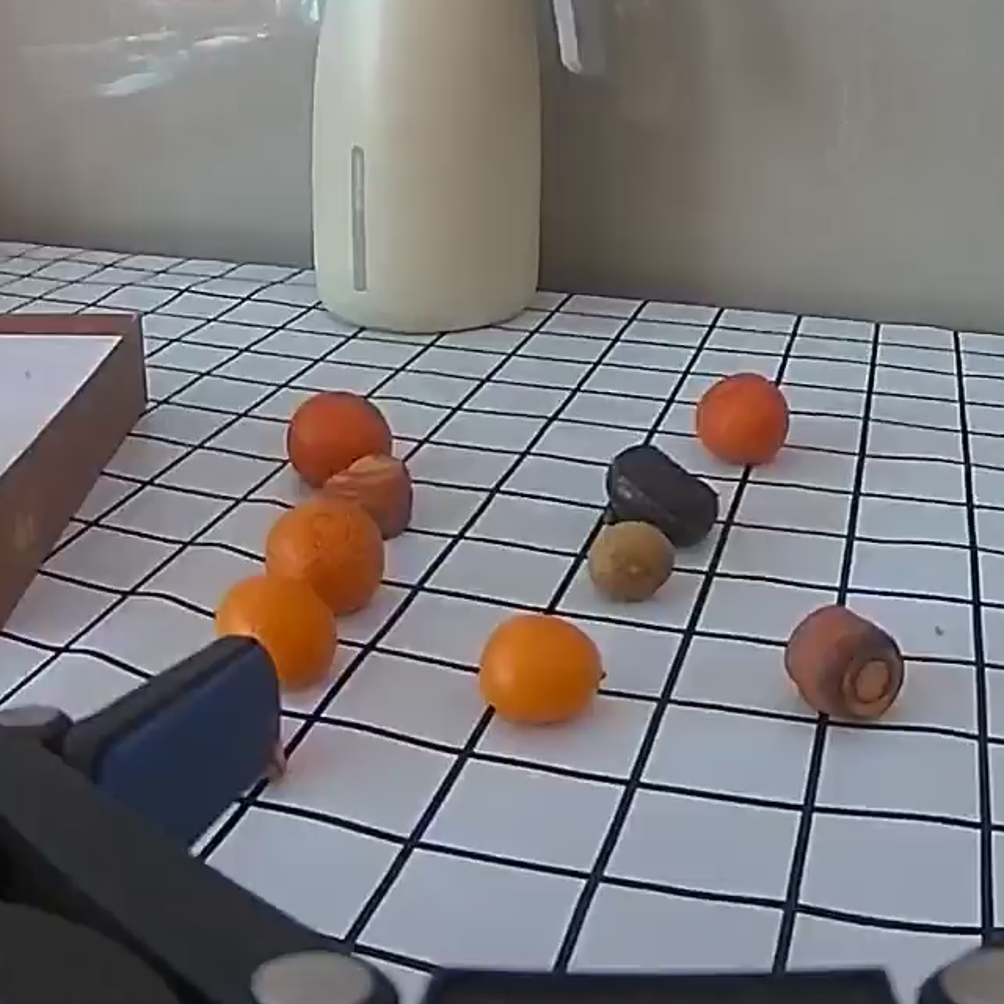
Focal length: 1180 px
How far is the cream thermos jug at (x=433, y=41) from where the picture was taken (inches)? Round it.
around 24 inches
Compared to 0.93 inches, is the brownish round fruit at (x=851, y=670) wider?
yep
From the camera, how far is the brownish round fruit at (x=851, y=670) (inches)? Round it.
around 13 inches
